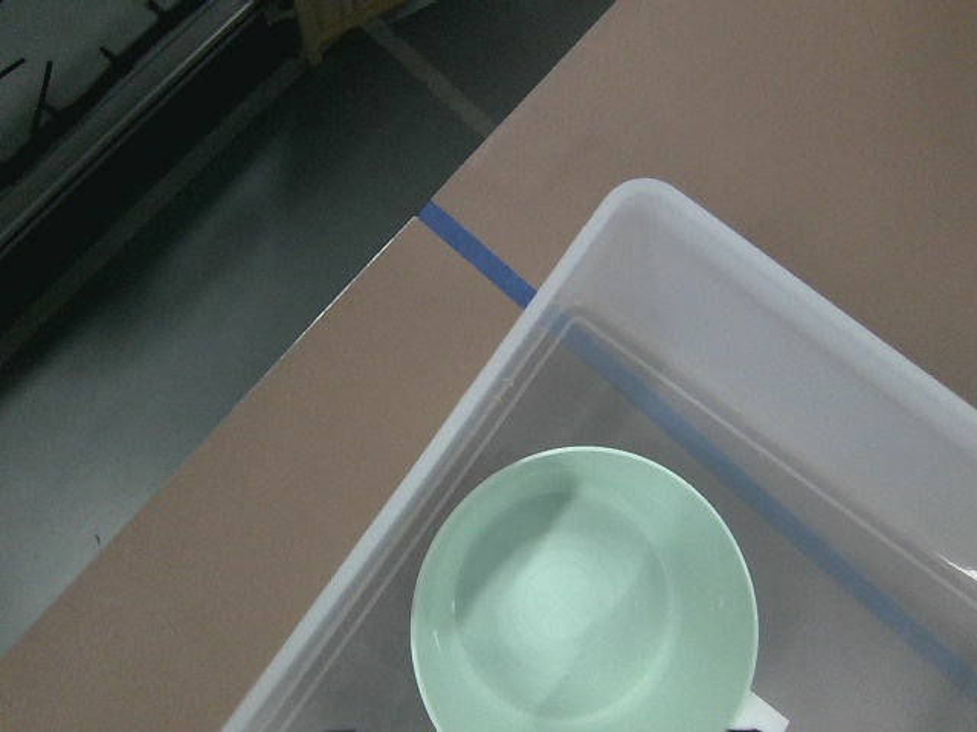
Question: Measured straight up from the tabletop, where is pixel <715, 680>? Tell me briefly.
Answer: Its height is 1 inch.

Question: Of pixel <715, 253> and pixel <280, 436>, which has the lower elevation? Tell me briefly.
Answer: Pixel <280, 436> is lower.

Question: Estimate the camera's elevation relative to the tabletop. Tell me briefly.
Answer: It's 11 inches up.

